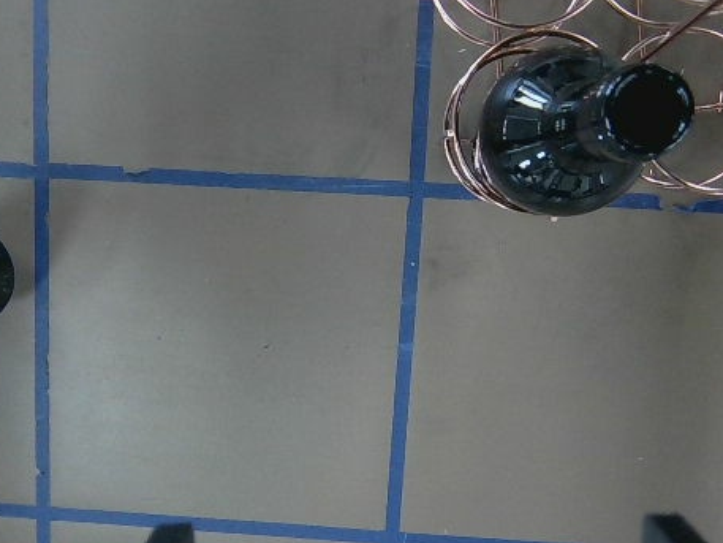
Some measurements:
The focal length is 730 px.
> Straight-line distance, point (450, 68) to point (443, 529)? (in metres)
~0.305 metres
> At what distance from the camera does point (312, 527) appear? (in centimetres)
~50.6 centimetres
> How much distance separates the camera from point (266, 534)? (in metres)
~0.509 metres
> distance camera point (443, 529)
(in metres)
~0.500 metres
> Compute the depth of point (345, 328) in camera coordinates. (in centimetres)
~48.2 centimetres
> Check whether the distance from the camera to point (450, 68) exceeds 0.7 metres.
nope
